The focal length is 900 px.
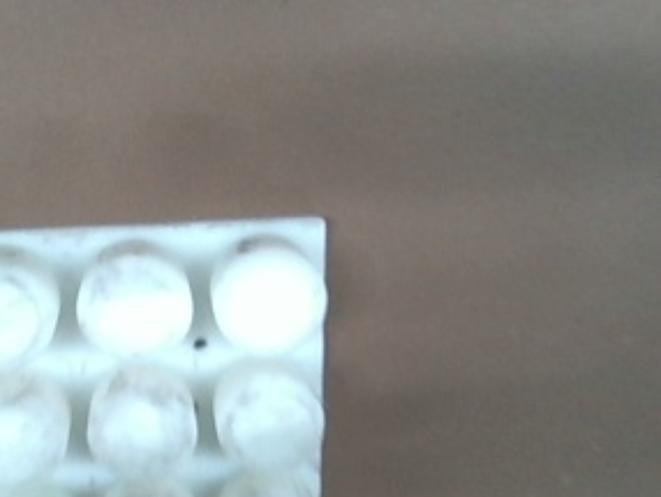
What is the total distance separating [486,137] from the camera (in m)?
0.235

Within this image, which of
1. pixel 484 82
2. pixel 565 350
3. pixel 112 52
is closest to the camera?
pixel 112 52

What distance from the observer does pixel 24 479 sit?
0.699 ft

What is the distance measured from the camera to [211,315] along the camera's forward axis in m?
0.229

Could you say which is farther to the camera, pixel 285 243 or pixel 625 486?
pixel 625 486

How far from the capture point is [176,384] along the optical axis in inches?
8.68

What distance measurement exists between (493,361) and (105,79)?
0.127 meters

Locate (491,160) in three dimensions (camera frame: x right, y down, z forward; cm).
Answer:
(4.0, -2.2, 23.7)

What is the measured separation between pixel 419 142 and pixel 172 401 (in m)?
0.089

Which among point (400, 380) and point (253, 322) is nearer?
point (253, 322)

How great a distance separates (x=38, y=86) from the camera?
20.9 centimetres

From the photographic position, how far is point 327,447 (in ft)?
0.814

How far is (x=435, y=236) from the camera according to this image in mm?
239

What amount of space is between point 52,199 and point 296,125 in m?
0.063

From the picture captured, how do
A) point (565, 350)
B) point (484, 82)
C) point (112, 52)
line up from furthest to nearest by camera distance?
point (565, 350), point (484, 82), point (112, 52)

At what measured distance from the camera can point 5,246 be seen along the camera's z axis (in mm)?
212

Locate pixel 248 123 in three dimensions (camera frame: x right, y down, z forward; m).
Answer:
(-0.020, -0.030, 0.222)

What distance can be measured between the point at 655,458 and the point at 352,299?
0.347 feet

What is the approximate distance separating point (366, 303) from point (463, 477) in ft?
0.202

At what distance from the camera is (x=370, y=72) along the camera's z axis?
22.5cm

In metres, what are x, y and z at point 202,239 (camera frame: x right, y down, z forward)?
(-0.032, -0.002, 0.224)

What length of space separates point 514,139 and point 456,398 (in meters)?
0.071

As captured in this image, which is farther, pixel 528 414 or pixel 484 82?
pixel 528 414
